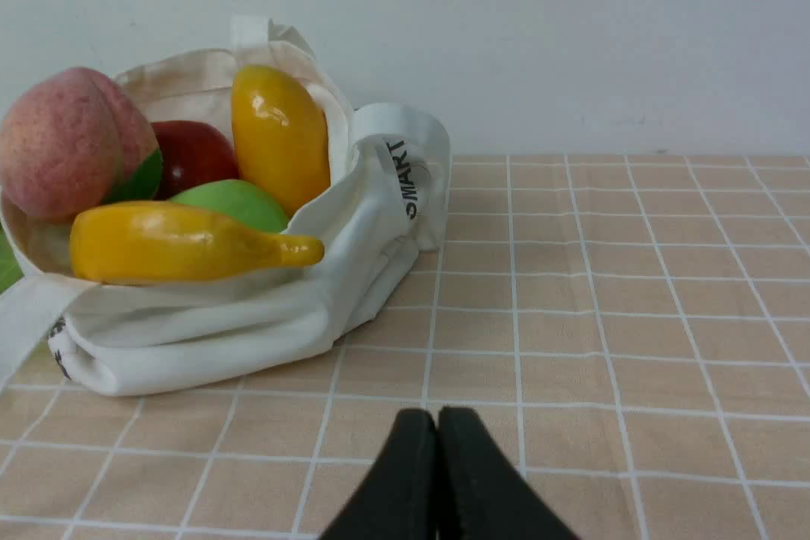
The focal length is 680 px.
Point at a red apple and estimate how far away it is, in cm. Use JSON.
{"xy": [194, 145], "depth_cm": 40.6}
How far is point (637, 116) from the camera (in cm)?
56.9
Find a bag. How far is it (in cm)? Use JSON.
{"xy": [145, 340], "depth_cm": 33.2}
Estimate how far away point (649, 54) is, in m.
0.54
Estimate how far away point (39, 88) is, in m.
0.34
